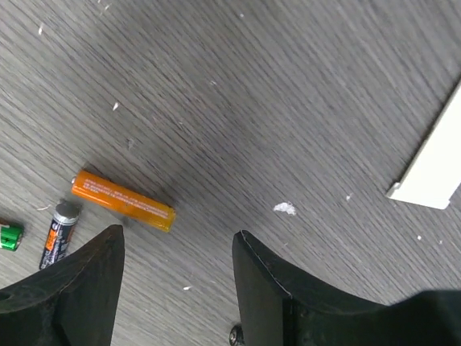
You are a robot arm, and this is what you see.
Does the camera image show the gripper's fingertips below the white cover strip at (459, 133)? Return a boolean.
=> True.
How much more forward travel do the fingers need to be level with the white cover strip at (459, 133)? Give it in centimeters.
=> The along-axis distance from the fingertips to the white cover strip at (459, 133) works out to 2.2 centimeters.
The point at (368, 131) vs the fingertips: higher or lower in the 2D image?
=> The point at (368, 131) is higher in the 2D image.
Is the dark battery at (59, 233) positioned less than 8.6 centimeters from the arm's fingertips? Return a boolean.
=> true
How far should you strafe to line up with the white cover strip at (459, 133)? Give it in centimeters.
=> The left/right displacement of the white cover strip at (459, 133) relative to the tool tip is 11.1 centimeters to the right.
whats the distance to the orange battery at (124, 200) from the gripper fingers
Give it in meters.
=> Straight-line range from the fingertips to the orange battery at (124, 200): 0.027 meters.
